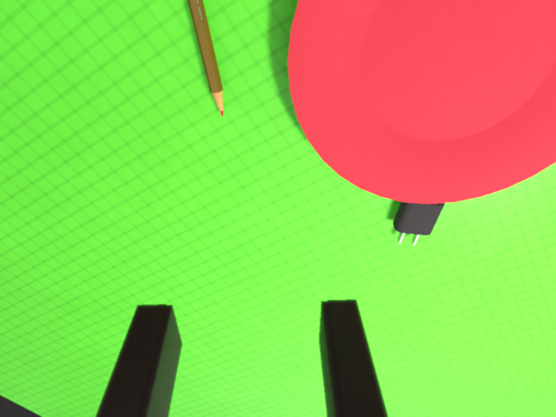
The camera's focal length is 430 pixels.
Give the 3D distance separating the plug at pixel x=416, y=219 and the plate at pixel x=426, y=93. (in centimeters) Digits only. 10.2
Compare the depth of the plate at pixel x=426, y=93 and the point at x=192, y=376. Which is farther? point at x=192, y=376
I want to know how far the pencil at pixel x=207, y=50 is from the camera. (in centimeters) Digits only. 26.7
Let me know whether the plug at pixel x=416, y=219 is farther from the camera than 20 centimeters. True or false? True
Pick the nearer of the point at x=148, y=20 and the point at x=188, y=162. point at x=148, y=20
